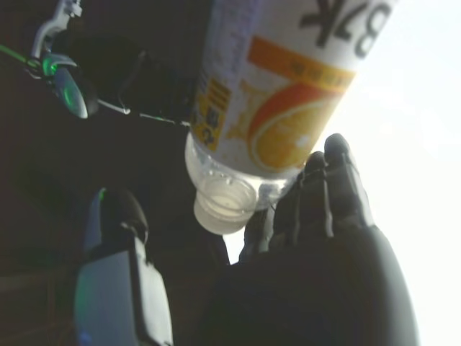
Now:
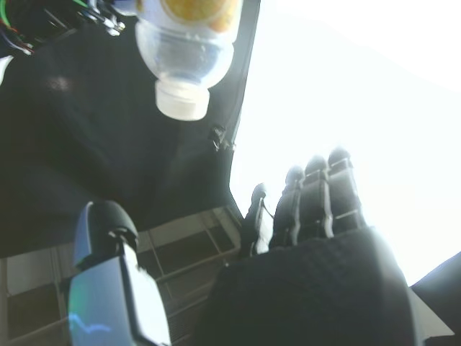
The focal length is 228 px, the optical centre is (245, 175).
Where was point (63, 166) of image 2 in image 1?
[32, 197]
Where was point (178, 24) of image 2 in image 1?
moved
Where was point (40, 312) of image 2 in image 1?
[29, 313]
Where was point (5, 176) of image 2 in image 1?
out of view
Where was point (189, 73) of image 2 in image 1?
moved
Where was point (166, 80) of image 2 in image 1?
moved
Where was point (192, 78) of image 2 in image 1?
moved
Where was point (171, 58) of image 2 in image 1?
moved
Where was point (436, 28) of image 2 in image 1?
out of view
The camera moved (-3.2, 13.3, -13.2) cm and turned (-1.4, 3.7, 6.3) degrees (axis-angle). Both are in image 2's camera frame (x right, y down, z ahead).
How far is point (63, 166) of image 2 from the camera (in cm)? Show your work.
Same point in image 1: (32, 197)
Lens distortion: too large to triangulate
Estimated depth: about 65.3 cm
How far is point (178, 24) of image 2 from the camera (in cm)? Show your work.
Same point in image 1: it moved, so can't triangulate
Estimated depth: about 11.8 cm
